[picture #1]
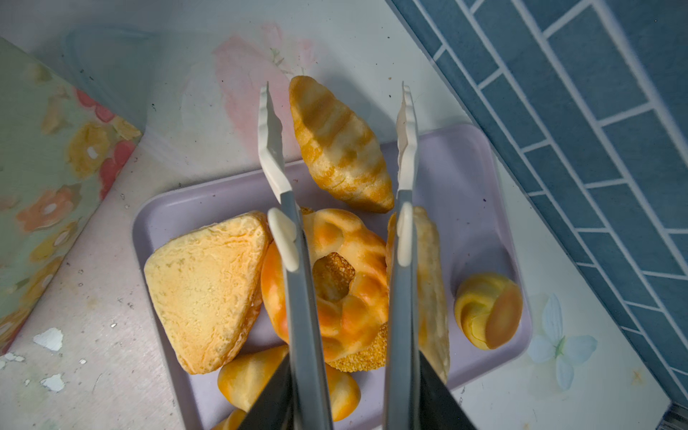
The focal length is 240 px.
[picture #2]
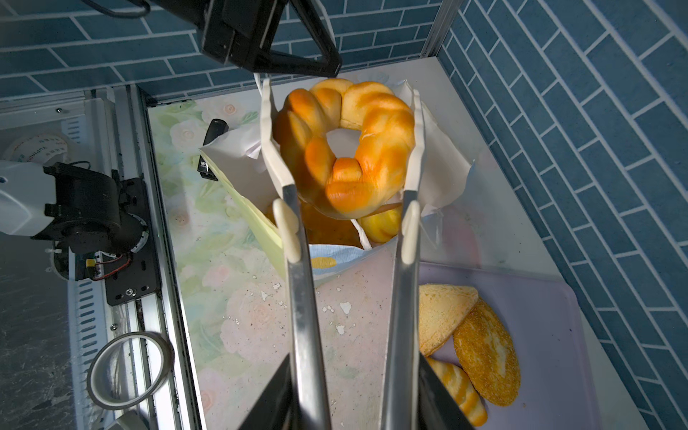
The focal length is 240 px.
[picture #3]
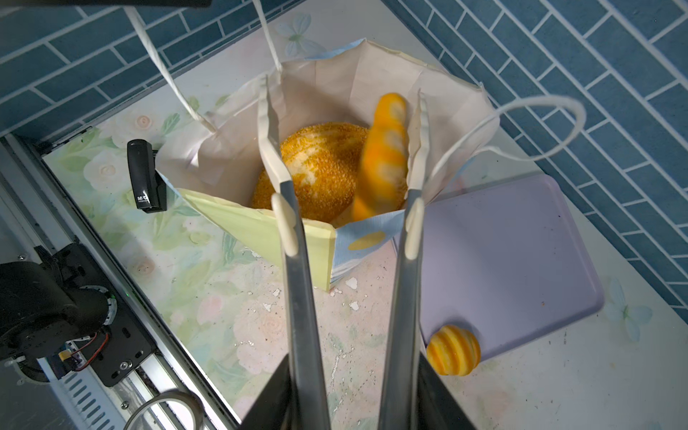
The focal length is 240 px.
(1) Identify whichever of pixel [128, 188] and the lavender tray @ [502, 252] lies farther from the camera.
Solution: Probably the lavender tray @ [502, 252].
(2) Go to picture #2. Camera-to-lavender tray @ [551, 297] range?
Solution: Roughly 482 millimeters.
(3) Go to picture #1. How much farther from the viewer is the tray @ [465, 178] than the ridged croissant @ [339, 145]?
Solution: 83 millimeters, approximately.
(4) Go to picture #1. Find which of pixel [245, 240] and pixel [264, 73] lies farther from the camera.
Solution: Pixel [264, 73] is further away.
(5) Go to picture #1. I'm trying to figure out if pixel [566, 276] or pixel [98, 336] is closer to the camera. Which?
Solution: Pixel [98, 336] is the nearer one.
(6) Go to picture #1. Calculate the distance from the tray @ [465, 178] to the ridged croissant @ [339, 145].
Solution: roughly 168 millimeters
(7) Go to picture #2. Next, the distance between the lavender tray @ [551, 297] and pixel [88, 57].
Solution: Best guess: 967 millimeters.
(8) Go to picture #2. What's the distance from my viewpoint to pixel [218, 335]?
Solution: 390 millimeters or so.
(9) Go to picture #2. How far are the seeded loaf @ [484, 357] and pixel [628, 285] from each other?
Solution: That's roughly 298 millimeters.
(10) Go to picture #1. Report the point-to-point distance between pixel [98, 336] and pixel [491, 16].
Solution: Estimated: 451 millimeters.
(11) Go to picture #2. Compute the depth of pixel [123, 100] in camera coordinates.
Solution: Looks like 485 millimeters.
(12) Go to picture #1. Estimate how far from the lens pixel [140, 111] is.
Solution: The depth is 223 millimeters.
